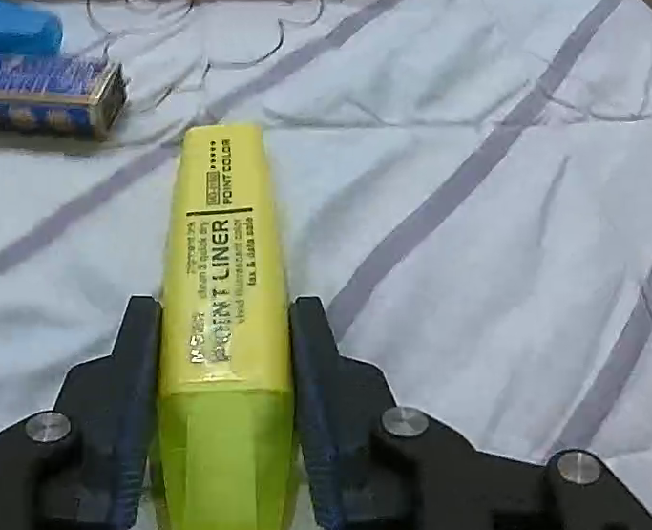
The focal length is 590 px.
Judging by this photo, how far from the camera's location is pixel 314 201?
142mm

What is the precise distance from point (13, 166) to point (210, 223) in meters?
0.066

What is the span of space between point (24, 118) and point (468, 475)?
0.144 metres

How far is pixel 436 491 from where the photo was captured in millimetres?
71

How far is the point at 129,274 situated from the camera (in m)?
0.127

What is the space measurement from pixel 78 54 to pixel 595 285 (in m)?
0.167

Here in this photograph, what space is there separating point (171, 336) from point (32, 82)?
9.2cm

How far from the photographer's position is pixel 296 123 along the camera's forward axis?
0.157 meters

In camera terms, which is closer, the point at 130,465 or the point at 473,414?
the point at 130,465

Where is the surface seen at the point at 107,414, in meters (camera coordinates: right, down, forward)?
(-0.031, 0.023, 0.082)

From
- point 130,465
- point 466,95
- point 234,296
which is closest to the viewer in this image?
point 130,465

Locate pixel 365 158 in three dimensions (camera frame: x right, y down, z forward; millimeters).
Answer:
(10, -27, 150)

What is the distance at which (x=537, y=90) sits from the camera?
17.1 centimetres

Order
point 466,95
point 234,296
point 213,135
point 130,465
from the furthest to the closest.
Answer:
1. point 466,95
2. point 213,135
3. point 234,296
4. point 130,465

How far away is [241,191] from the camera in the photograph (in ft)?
0.417

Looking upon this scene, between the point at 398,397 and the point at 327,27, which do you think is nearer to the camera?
the point at 398,397

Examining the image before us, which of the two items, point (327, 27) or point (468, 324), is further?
point (327, 27)

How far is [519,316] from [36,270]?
0.110 m

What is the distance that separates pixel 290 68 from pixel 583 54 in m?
0.105

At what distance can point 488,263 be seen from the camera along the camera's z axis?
0.438ft

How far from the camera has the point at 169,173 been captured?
0.145 meters

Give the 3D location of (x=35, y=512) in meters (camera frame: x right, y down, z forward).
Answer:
(-0.034, 0.032, 0.063)

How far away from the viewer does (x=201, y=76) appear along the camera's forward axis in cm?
16.6
